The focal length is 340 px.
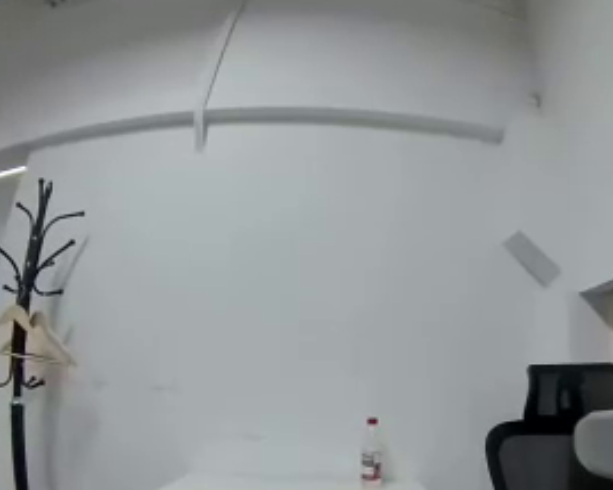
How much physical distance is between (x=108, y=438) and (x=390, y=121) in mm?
1744

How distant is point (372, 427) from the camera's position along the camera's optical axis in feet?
3.175

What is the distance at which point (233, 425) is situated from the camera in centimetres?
114.5

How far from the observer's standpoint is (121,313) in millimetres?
1396

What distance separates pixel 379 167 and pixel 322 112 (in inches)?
14.07

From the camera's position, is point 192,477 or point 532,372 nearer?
point 532,372

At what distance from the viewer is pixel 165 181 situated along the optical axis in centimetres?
159.2

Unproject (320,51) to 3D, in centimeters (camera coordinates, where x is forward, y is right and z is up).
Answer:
(166.6, 2.8, 93.5)

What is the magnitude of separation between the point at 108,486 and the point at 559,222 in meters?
2.046

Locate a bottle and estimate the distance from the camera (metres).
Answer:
(370,452), 0.922 metres

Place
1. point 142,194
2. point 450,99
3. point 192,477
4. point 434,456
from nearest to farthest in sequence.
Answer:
point 434,456 → point 192,477 → point 450,99 → point 142,194

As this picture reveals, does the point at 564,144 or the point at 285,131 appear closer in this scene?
the point at 564,144

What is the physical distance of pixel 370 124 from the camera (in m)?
1.523

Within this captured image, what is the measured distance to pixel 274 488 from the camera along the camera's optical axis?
3.051ft

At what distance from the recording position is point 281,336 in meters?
1.234

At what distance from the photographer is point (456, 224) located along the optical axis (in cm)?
128.4

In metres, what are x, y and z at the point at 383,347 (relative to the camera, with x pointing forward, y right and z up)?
(1.150, 0.264, -0.356)

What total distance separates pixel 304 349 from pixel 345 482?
0.488 m
